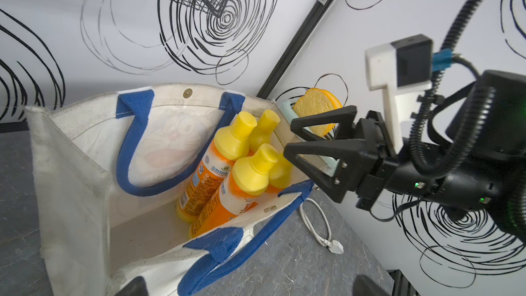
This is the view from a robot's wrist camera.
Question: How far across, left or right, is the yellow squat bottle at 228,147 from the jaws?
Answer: 2.8 cm to the left

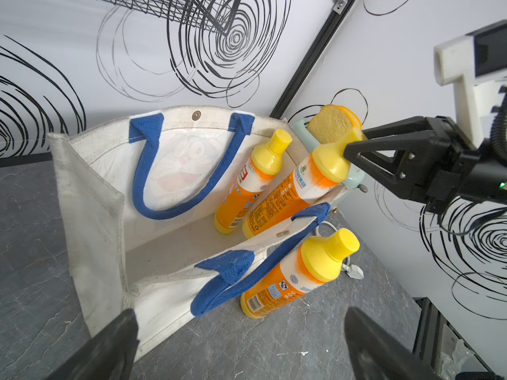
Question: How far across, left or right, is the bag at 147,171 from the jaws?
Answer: 11.0 cm to the left

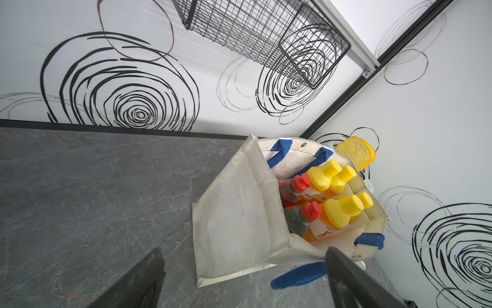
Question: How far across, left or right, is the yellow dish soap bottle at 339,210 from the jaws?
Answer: 17.7 cm to the right

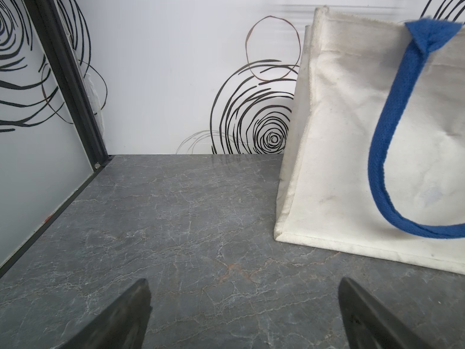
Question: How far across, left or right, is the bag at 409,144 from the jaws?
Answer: 16.9 cm to the right

